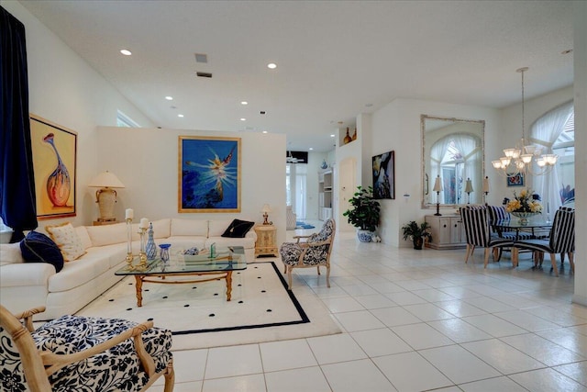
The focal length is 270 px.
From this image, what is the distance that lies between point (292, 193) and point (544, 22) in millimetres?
10741

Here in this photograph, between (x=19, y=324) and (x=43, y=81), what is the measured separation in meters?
4.09

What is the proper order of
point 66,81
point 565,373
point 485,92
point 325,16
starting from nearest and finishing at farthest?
point 565,373
point 325,16
point 66,81
point 485,92

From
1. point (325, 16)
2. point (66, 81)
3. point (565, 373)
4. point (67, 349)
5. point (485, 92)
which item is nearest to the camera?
point (67, 349)

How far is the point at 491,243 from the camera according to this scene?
15.5 feet

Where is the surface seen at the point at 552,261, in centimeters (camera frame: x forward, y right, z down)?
(418, 401, 101)

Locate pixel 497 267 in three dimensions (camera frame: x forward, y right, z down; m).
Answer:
(4.71, 3.56, 1.25)

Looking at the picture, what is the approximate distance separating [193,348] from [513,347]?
263cm

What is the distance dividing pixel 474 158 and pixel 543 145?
4.26ft

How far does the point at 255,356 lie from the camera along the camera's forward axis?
2.12 m

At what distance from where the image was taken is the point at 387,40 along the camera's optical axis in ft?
12.9

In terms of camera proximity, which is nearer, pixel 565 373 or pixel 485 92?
pixel 565 373

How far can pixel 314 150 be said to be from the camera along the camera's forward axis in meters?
13.3

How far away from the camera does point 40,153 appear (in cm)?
359

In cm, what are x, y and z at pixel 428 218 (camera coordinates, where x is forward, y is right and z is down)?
(637, 319, 52)

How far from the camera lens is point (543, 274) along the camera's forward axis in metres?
4.25

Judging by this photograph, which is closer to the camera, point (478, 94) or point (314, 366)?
point (314, 366)

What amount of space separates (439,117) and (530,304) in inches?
189

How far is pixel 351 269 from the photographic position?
15.2ft

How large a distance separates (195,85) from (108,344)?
5310 millimetres

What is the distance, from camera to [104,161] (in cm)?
538

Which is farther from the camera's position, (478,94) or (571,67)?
(478,94)

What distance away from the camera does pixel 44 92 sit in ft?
12.0
